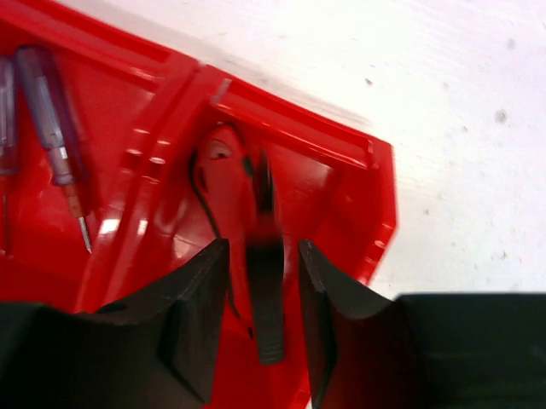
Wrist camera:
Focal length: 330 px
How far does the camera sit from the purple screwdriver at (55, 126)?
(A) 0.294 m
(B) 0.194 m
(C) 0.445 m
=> (B) 0.194 m
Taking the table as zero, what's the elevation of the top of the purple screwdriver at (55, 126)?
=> 0.018 m.
